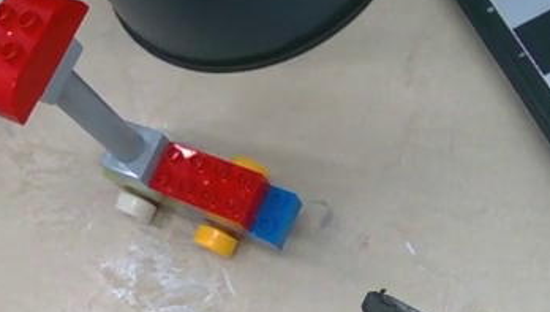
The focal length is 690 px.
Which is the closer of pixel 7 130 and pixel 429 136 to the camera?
pixel 429 136

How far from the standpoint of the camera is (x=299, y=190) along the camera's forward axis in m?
0.452

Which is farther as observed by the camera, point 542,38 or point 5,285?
point 5,285

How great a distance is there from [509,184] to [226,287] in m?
0.180

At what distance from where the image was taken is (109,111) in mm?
365

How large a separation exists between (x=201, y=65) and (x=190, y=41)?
0.025 metres

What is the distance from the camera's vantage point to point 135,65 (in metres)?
0.518

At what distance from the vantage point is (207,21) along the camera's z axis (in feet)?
1.446

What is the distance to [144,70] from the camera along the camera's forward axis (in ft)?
1.688

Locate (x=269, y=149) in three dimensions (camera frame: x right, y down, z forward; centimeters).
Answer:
(-0.5, -0.4, 46.8)

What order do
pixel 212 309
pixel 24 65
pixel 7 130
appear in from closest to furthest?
pixel 24 65, pixel 212 309, pixel 7 130

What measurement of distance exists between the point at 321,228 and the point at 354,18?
147 mm

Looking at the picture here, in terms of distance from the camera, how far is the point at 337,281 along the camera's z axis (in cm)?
42.5

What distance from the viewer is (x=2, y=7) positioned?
0.299 meters

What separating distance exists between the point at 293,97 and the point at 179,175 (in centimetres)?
11.2

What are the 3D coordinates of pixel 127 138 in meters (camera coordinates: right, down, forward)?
(-0.085, -0.010, 0.387)

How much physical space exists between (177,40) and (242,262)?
0.515 feet

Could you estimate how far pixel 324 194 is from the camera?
0.447 metres

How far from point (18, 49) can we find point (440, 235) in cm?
26.3

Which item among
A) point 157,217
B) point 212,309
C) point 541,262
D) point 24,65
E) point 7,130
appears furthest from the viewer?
point 7,130

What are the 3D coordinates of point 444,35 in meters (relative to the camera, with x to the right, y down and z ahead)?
(0.105, -0.075, 0.466)

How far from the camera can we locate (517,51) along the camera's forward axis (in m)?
0.430

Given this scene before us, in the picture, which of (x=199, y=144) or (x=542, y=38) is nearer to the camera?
(x=542, y=38)
